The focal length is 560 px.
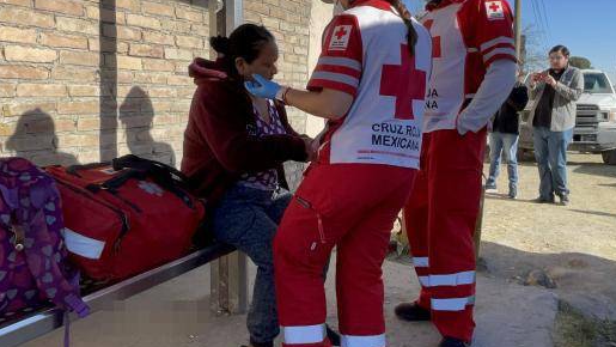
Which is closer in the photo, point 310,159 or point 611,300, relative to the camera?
point 310,159

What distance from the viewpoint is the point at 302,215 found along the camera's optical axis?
6.85ft

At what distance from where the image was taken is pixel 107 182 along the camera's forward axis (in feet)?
7.06

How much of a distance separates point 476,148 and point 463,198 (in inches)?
10.1

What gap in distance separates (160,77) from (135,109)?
0.37 metres

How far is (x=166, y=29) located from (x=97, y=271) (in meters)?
2.69

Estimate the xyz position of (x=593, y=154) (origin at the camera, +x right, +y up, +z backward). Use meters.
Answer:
(6.72, 0.44, -12.88)

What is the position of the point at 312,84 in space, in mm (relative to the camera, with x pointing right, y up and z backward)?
(19, 336, -2104)

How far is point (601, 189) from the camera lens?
8668 millimetres

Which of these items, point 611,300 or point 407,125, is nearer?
point 407,125

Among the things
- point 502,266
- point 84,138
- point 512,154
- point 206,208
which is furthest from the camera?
point 512,154

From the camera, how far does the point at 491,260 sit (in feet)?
16.3

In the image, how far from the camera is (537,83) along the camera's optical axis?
7190 mm

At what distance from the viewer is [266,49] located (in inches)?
104

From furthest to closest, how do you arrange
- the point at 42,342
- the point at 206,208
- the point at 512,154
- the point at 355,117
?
the point at 512,154 → the point at 42,342 → the point at 206,208 → the point at 355,117

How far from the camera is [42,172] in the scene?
1.90 m

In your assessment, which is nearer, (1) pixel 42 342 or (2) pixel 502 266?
(1) pixel 42 342

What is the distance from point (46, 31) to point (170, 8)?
117 centimetres

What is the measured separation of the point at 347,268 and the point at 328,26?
97 cm

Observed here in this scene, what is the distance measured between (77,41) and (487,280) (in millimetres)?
3214

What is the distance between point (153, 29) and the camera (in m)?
4.13

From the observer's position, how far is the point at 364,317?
2.27 meters

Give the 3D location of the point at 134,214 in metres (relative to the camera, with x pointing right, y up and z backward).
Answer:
(-0.63, -0.15, -2.07)
